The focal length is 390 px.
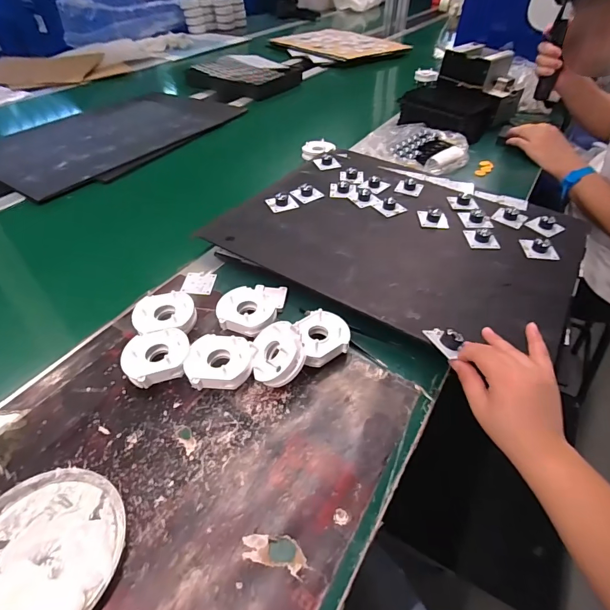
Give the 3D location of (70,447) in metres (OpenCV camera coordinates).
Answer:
(-0.230, 0.140, 0.378)

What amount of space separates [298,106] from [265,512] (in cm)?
117.6

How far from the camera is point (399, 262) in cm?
52.7

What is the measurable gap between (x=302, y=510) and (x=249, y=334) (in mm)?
198

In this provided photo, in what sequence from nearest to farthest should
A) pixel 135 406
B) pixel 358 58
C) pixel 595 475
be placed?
pixel 595 475, pixel 135 406, pixel 358 58

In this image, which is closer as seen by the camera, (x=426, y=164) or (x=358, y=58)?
(x=426, y=164)

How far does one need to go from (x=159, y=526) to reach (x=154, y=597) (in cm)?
5.0

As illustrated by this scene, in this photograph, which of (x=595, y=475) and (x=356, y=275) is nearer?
(x=595, y=475)

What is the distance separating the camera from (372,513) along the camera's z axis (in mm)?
335

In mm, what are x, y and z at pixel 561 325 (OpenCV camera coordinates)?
(299, 24, 449)

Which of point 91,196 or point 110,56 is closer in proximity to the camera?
point 91,196

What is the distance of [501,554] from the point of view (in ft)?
2.269

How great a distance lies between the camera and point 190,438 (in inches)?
15.10

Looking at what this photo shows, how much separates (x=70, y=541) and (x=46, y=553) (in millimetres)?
19

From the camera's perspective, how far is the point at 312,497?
1.139 feet

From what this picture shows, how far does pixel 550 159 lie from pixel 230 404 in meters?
0.873

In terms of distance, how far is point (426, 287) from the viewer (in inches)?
19.46

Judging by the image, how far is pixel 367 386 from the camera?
16.95 inches

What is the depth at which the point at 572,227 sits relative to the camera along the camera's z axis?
59.3 centimetres

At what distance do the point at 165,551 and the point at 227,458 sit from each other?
87mm

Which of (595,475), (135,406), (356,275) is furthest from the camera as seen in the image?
(356,275)

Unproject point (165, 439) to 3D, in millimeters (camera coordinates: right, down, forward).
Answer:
(-140, 134, 385)

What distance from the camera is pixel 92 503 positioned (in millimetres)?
341
